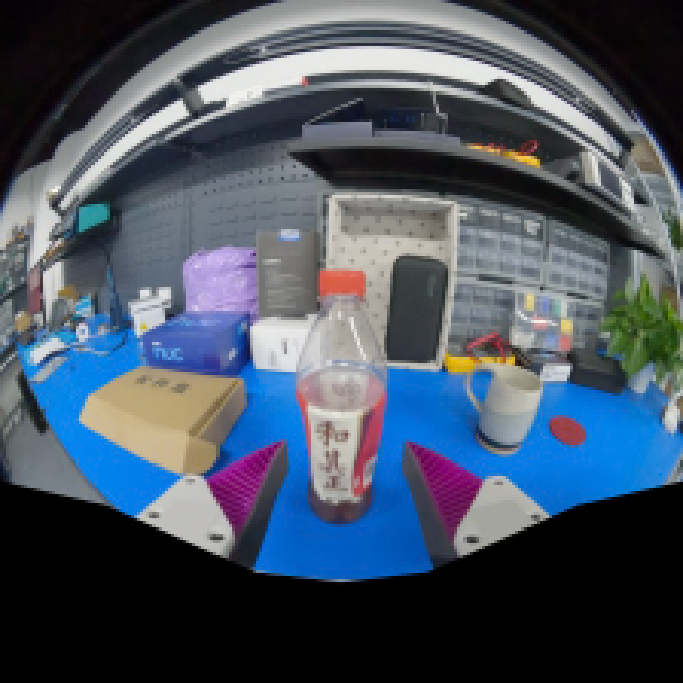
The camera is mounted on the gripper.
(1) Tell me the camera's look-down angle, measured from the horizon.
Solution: ~20°
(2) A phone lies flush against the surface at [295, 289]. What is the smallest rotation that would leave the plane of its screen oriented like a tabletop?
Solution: ~88°
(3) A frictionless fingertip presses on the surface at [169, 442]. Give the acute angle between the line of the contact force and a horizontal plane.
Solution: ~21°
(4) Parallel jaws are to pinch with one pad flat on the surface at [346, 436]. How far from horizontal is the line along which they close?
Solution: ~4°
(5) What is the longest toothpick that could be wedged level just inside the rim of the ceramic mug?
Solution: ~67 mm
